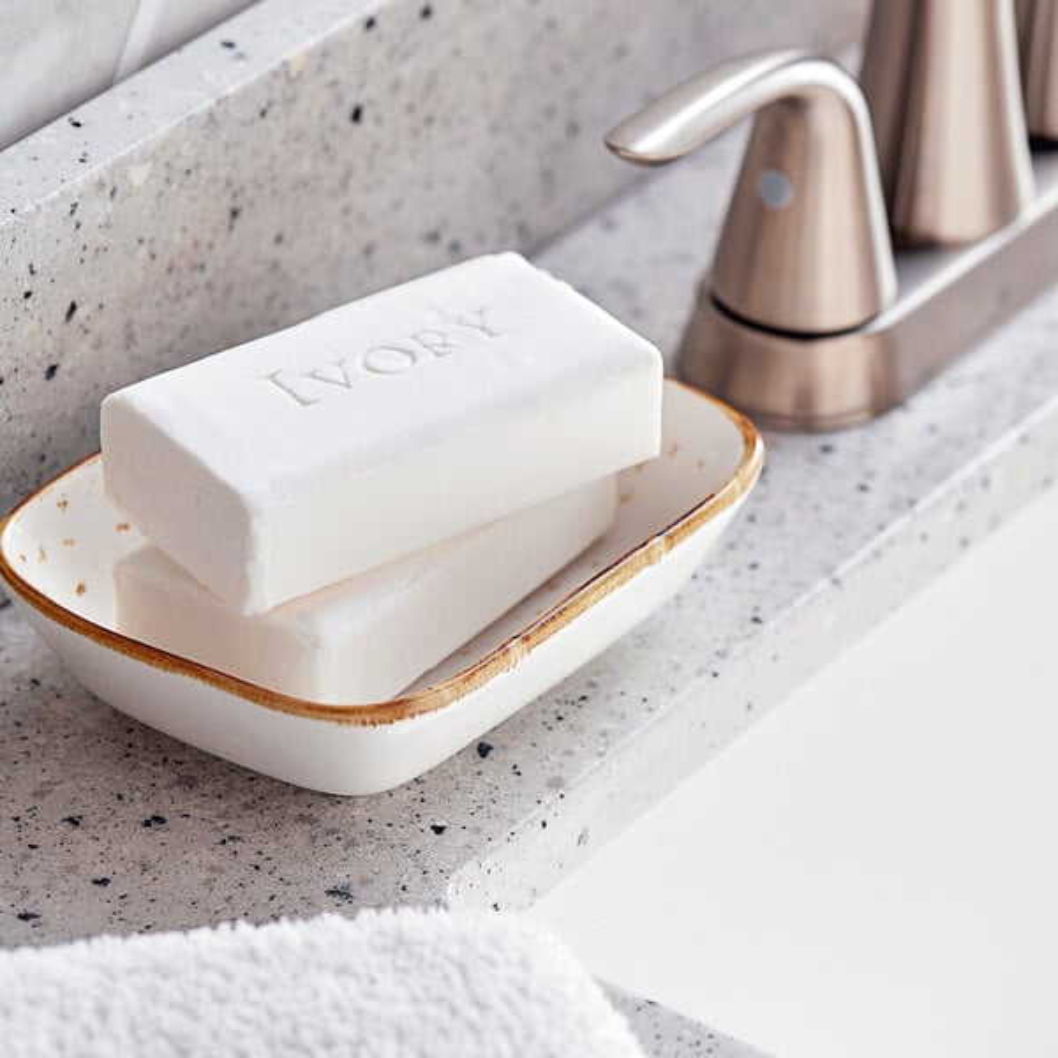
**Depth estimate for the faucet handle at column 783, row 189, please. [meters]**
0.697

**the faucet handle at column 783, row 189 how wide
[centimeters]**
3.6

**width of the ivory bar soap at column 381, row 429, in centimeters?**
4.4

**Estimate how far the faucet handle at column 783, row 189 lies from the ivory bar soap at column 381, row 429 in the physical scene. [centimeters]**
14.7

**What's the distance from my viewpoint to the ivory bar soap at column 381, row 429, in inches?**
22.9

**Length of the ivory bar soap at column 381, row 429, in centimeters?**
9.7

